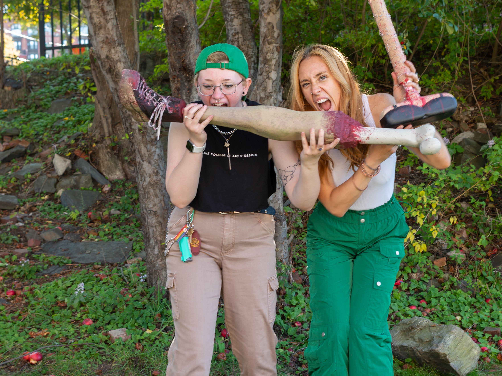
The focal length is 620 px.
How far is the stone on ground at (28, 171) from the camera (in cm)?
814.1
